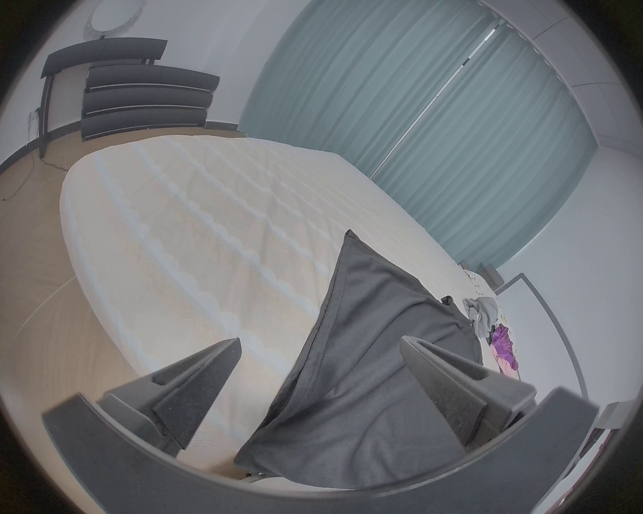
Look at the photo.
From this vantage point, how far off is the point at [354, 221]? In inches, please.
18.1in

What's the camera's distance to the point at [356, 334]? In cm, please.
20.6cm

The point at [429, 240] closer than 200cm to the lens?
yes

